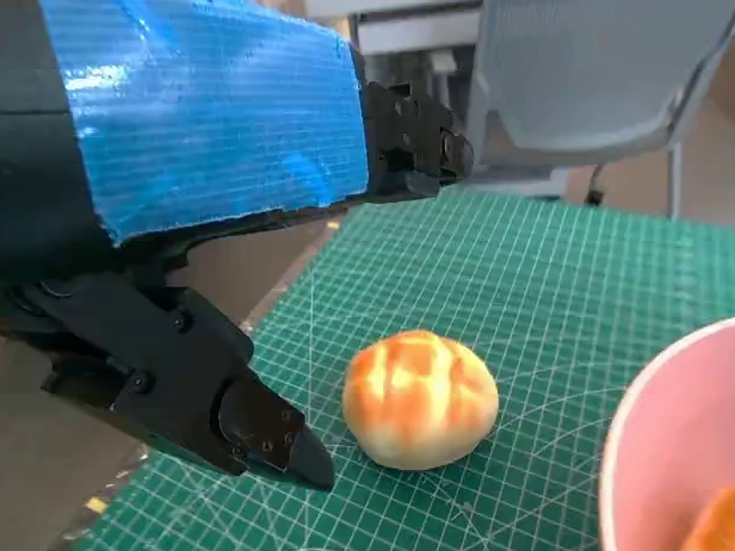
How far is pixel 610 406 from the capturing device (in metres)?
0.246

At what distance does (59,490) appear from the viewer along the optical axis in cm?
24.9

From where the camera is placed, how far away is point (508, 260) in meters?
0.337

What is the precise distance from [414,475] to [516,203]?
24.4cm

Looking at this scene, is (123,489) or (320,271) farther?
(320,271)

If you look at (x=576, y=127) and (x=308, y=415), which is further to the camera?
(x=576, y=127)

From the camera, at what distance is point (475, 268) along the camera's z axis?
335 millimetres

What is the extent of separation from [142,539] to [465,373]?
0.581 ft

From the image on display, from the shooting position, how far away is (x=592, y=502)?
0.212m

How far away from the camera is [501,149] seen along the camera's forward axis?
0.873 metres

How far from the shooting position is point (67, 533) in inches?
9.08

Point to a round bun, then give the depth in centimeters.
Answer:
(419, 400), 21.3 centimeters

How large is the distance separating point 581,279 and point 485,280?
0.064 m

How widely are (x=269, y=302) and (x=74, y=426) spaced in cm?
14.1

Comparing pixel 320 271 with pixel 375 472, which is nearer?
pixel 375 472

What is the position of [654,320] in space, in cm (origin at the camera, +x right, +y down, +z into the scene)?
(17.5, 2.7, 28.3)

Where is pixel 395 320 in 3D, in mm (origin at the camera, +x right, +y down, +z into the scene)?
(18, 30, 309)

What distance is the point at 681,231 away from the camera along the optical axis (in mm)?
336
